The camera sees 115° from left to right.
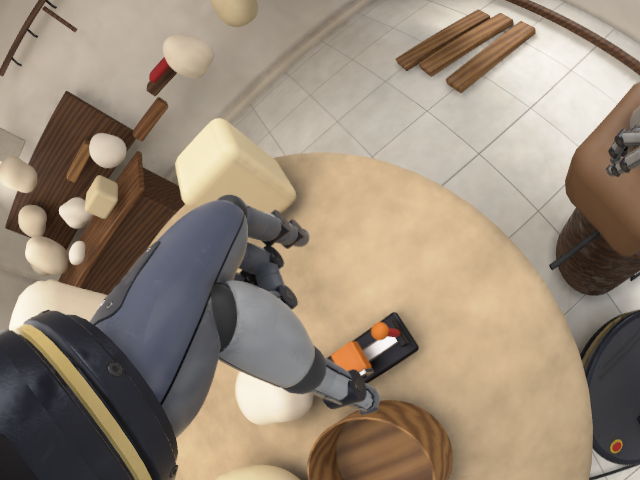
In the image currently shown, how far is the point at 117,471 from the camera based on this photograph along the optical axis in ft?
0.135

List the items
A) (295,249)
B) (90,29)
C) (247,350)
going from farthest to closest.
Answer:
1. (90,29)
2. (295,249)
3. (247,350)

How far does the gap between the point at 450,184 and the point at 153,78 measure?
1777 mm

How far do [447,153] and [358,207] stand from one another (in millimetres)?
974

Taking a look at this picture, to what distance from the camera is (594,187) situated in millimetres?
447

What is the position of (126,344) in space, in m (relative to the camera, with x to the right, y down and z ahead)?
(-0.048, 0.026, 0.066)

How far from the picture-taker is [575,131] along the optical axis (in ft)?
3.654

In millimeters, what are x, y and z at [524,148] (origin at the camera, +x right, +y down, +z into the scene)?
(956, -428, 1241)

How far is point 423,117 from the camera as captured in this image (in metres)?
1.574

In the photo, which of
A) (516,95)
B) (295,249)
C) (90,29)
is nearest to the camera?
(295,249)

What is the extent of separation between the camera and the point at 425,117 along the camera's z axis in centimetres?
156.7

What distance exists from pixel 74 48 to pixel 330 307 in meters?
2.402

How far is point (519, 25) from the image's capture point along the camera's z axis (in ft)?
4.414

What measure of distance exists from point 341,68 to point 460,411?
2170 millimetres

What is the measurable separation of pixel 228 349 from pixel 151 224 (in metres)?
2.304

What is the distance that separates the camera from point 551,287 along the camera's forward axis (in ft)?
3.392

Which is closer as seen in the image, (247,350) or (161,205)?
(247,350)

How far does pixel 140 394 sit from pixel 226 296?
44mm

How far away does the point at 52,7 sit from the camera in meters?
1.158

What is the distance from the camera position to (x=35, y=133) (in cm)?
169.9

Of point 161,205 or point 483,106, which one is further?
point 161,205

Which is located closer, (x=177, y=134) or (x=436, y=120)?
(x=436, y=120)

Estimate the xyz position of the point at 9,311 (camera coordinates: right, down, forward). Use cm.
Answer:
(-316.2, 72.8, 209.8)
